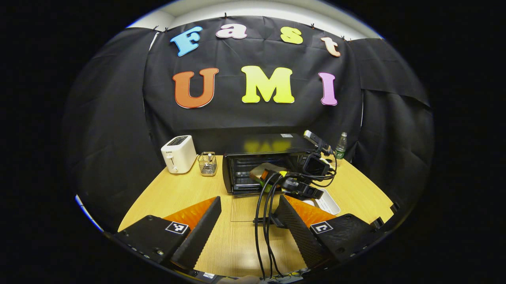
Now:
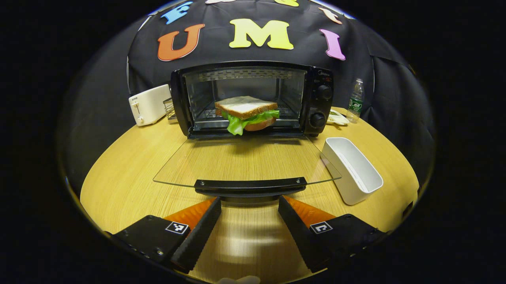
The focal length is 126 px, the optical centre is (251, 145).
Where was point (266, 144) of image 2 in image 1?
[279, 194]
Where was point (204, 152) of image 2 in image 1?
[243, 202]
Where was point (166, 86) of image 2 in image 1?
[189, 137]
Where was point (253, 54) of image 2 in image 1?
[261, 109]
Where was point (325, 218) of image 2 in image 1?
on the gripper
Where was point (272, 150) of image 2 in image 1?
hidden
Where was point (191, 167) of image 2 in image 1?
[239, 211]
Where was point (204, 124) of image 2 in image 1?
[240, 184]
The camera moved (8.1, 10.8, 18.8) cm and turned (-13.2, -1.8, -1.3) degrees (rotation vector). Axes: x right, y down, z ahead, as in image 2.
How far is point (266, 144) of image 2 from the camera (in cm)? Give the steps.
In image 1: (279, 194)
Lens distortion: too large to triangulate
Estimated depth ~ 27.0 cm
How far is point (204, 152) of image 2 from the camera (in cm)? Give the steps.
In image 1: (243, 202)
Lens distortion: too large to triangulate
Estimated depth ~ 24.9 cm
